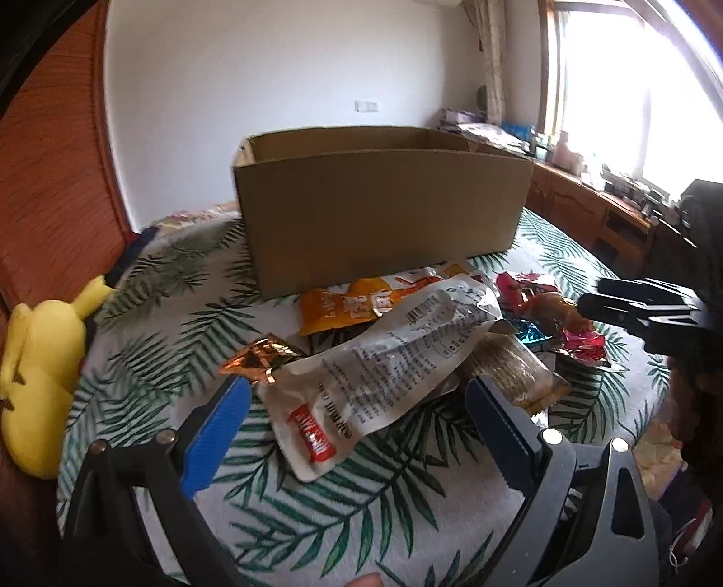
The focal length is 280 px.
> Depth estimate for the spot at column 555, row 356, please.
17.0 centimetres.
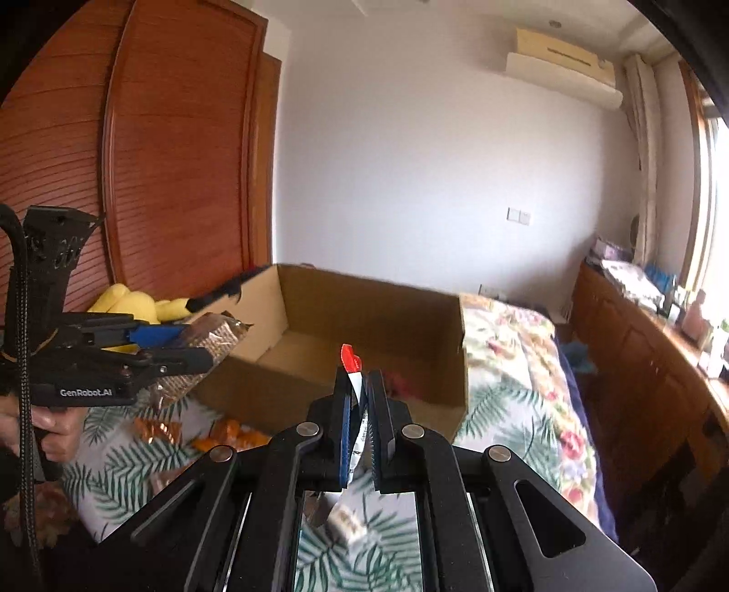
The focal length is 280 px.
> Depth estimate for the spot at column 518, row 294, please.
189.2 centimetres.
